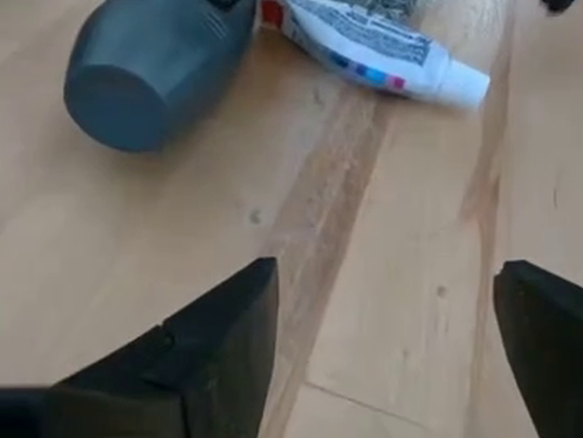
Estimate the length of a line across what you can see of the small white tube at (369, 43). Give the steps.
Actual size ≈ 2.8 cm
Edge pixels: (355, 80), (381, 17)
Apparent size = √((381 − 355)² + (80 − 17)²) = 68 px
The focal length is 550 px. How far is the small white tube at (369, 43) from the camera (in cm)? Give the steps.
Distance = focal length × actual size ÷ apparent size = 550 × 2.8 ÷ 68 = 22.6 cm
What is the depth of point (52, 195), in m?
0.16
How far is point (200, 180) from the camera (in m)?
0.18
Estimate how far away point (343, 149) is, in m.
0.20
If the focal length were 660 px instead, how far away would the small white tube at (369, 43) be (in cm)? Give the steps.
Distance = focal length × actual size ÷ apparent size = 660 × 2.8 ÷ 68 = 27.2 cm
